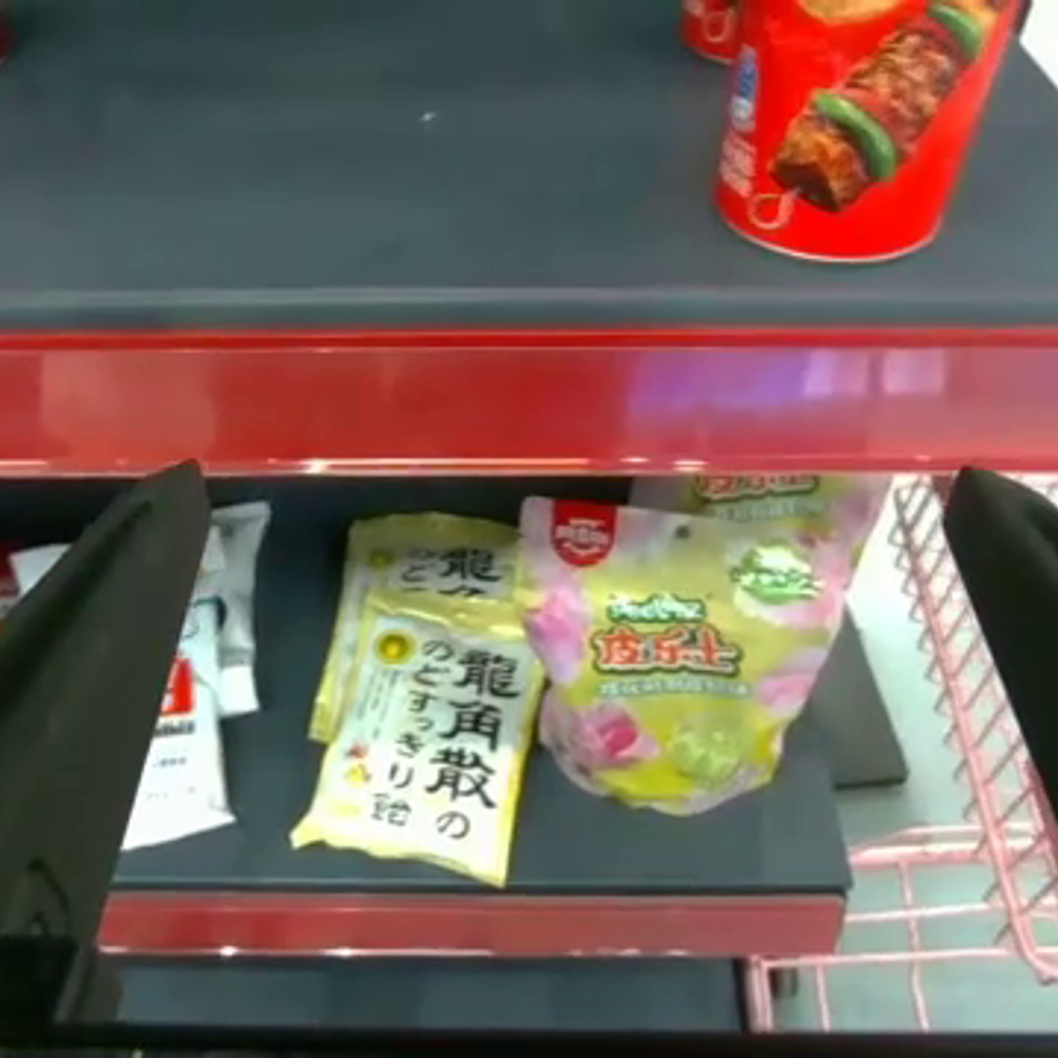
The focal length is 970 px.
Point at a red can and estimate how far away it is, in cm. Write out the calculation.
Location: (865, 74)
Endpoints: (729, 100), (970, 138)
Size in pixels = √((970 - 729)² + (138 - 100)²) = 244 px
True size ≈ 6.1 cm
Distance from the camera = focal length × true size / size in pixels = 970 × 6.1 / 244 = 24.2 cm
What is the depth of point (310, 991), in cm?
90.6
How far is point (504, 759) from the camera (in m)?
0.604
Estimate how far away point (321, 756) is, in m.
0.627
